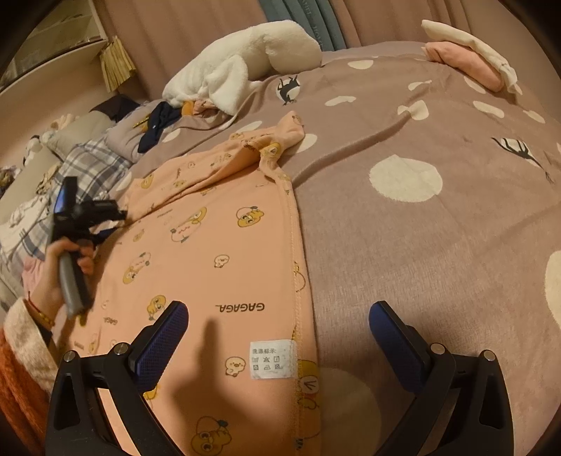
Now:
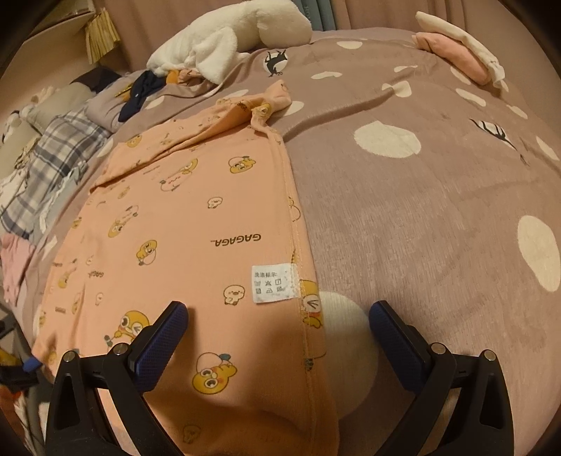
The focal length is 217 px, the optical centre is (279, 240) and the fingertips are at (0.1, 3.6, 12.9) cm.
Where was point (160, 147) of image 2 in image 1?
[173, 189]
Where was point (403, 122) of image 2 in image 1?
[422, 153]
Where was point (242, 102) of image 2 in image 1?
[249, 143]
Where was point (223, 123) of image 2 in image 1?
[232, 165]
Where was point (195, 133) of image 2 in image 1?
[205, 176]
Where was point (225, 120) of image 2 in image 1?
[234, 162]
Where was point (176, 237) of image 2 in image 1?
[184, 296]
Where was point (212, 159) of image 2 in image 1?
[220, 208]
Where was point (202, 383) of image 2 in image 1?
[199, 445]
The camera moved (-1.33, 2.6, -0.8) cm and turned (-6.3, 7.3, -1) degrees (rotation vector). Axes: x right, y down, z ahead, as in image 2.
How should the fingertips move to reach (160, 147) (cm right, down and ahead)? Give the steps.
Match in image 1: (173, 189)
Lens distortion: too large to triangulate
Estimated depth ≈ 24.8 cm
Right of the camera ≈ -16.6 cm
Down from the camera ≈ -13.0 cm
Offset = (right, down, depth) - fingertips = (-16.6, -13.0, 24.8) - (0.1, 3.6, 12.9) = (-16.7, -16.6, 11.9) cm
Between the fingers? no
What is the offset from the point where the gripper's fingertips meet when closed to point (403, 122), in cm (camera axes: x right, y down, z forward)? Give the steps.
Match in image 1: (422, 153)
Lens distortion: too large to triangulate
Estimated depth ≈ 17.5 cm
Right of the camera ≈ 12.9 cm
Down from the camera ≈ -12.4 cm
Offset = (right, down, depth) - fingertips = (12.9, -12.4, 17.5) - (0.1, 3.6, 12.9) = (12.8, -16.0, 4.6) cm
Between the fingers? no
